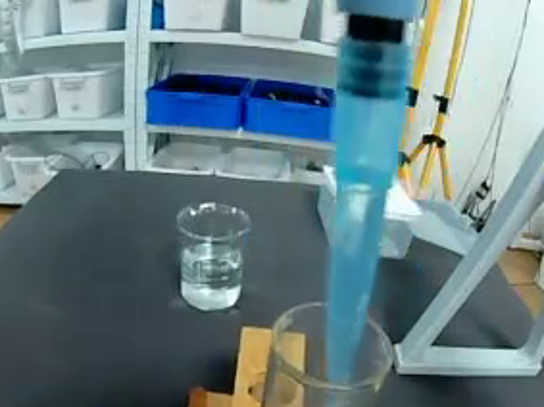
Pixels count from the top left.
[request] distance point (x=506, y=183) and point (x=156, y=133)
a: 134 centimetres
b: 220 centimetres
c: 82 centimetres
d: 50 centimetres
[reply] b
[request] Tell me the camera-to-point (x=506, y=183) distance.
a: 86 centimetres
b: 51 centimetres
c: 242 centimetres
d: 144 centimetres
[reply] c
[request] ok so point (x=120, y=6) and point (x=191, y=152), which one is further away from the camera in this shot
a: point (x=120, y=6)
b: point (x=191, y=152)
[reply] b
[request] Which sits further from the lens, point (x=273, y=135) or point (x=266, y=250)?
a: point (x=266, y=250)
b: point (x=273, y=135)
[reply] b
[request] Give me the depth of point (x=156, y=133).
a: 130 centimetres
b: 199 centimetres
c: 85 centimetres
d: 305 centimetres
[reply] b
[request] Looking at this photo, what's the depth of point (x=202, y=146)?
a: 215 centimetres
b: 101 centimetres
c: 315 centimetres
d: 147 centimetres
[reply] a
